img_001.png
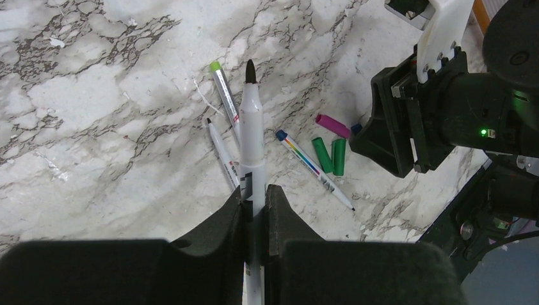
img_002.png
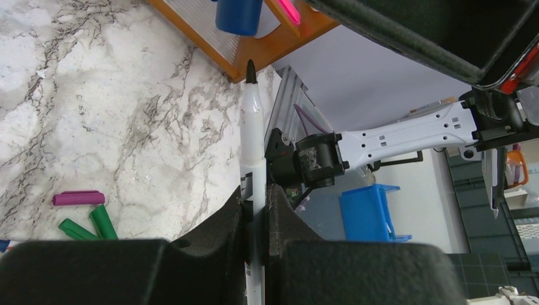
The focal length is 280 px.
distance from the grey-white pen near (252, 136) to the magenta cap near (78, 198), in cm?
25.5

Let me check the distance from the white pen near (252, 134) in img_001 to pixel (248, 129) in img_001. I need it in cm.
0.2

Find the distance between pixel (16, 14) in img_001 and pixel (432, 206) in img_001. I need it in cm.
48.6

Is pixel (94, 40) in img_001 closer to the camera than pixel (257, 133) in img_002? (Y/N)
N

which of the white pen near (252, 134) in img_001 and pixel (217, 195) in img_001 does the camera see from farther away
pixel (217, 195) in img_001

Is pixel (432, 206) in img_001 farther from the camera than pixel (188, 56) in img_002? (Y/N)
N

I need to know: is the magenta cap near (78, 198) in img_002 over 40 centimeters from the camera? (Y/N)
N

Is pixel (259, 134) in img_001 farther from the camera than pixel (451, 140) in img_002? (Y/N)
N

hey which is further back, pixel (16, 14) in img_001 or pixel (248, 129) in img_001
pixel (16, 14) in img_001

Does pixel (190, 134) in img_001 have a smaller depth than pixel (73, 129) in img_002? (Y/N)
Y

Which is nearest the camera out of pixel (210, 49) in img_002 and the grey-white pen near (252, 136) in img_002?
grey-white pen near (252, 136) in img_002

